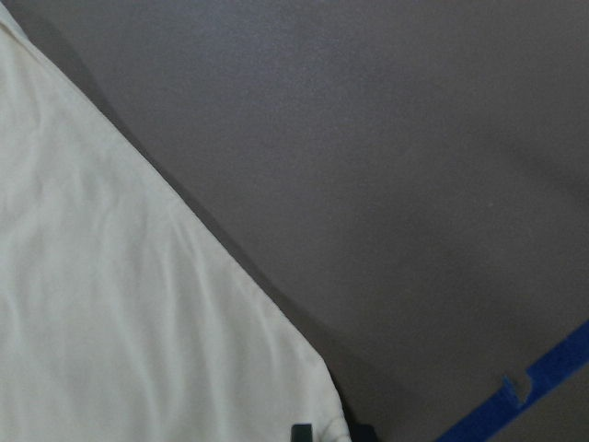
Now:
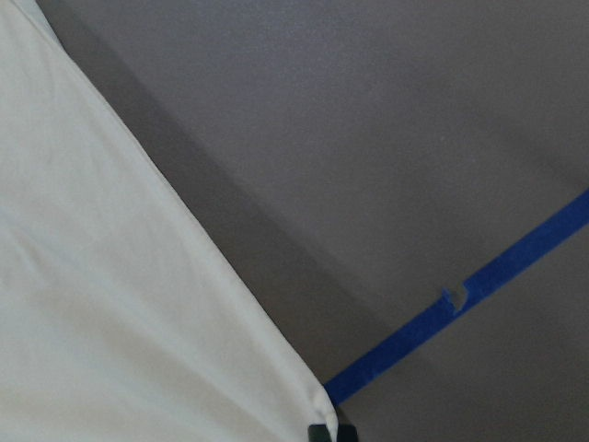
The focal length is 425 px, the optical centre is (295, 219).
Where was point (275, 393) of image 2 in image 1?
out of view
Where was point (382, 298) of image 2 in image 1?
[434, 389]
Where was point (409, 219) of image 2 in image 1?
[459, 297]
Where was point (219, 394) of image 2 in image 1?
out of view
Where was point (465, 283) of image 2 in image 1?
[528, 370]
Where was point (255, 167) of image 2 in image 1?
[282, 240]
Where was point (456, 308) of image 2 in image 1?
[521, 401]
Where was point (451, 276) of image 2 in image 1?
[512, 363]
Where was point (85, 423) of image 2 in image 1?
out of view
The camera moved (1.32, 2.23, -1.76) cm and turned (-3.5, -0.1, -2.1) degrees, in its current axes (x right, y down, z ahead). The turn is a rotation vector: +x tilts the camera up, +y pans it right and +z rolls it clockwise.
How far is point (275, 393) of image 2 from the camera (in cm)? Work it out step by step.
Same point in image 1: out of view, so can't triangulate
Depth by eye ≈ 17.2 cm
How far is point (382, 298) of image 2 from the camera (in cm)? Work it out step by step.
Same point in image 1: (434, 389)
Lens distortion: small
Without the rotation = (434, 389) rotated by (3.5, 0.1, 2.1) degrees = (426, 364)
Parallax in y = 364 − 298 = 66 px
Pixels from centre = 364 − 219 = 145 px
Depth = (focal length × move down − pixels from centre × move ahead) ÷ parallax = (425 × 2.23 − 145 × (-1.76)) ÷ 66 = (947.75 − (-255.2)) ÷ 66 = 1202.95 ÷ 66 = 18.2 cm
